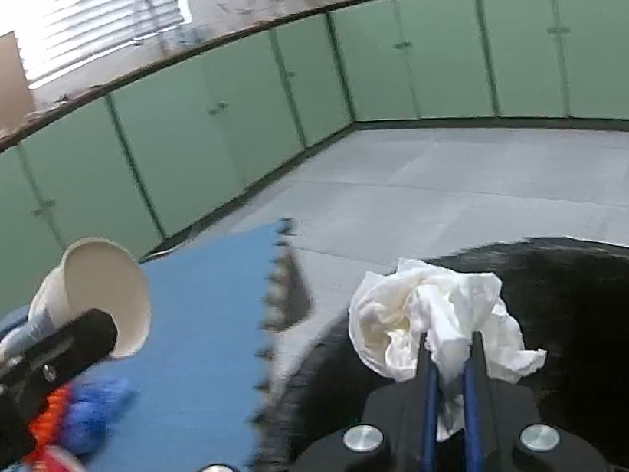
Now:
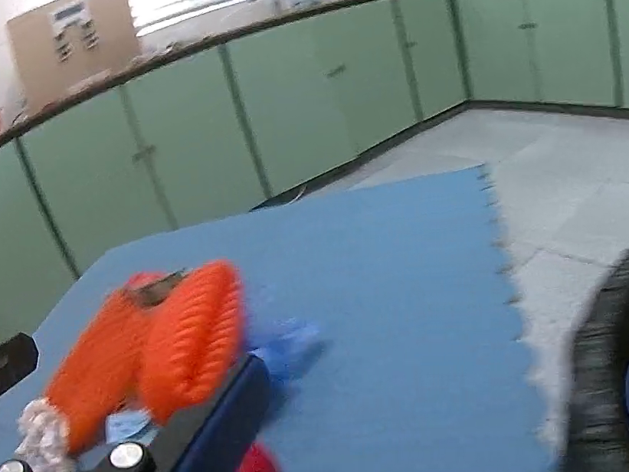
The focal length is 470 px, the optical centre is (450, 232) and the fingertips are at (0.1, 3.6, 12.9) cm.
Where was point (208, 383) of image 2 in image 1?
[45, 429]
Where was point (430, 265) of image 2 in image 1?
[217, 323]
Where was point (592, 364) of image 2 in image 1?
[284, 414]
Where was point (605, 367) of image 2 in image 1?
[292, 419]
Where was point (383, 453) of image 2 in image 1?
out of view
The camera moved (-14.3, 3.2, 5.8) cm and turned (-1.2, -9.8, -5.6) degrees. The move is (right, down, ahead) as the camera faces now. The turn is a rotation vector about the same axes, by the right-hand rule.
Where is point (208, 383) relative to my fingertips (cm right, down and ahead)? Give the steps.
Match in image 1: (45, 429)
Lens distortion: too large to triangulate
Estimated depth ≈ 22.3 cm
Right of the camera ≈ -13.3 cm
Down from the camera ≈ 8.3 cm
Offset = (right, down, depth) − fingertips = (-13.3, 8.3, 22.3) − (0.1, 3.6, 12.9) = (-13.4, 4.7, 9.4) cm
Between the fingers? no
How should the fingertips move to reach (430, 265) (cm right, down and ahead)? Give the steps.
Match in image 1: (217, 323)
Lens distortion: too large to triangulate
Estimated depth ≈ 38.1 cm
Right of the camera = (x − centre x) × depth ÷ focal length = (430 − 450) × 38.1 ÷ 470 = -1.6 cm
Down from the camera = (y − centre y) × depth ÷ focal length = (265 − 232) × 38.1 ÷ 470 = 2.7 cm
Offset = (right, down, depth) − fingertips = (-1.6, 2.7, 38.1) − (0.1, 3.6, 12.9) = (-1.7, -0.9, 25.2) cm
Between the fingers? no
